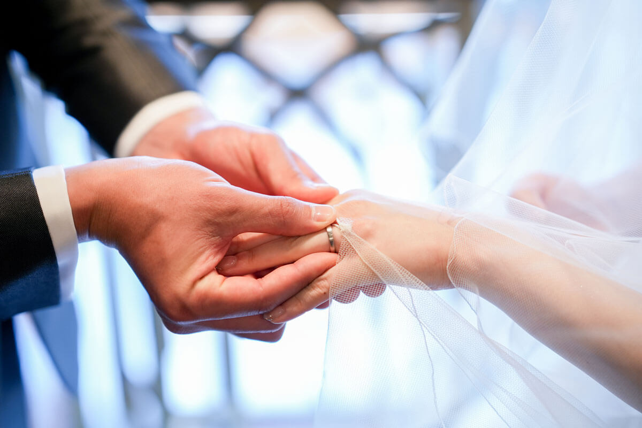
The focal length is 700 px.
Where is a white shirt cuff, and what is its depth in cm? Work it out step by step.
Pixel: (59, 223)
Opposite edges: (48, 167), (69, 298)
Apparent size = √((69 - 48)² + (298 - 167)²) = 133 px
Physical size ≈ 8.8 cm
Depth = focal length · physical size / apparent size = 700 · 8.8 / 133 = 46.3 cm
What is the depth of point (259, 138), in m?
0.58
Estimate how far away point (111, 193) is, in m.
0.47
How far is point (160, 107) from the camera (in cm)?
63.3
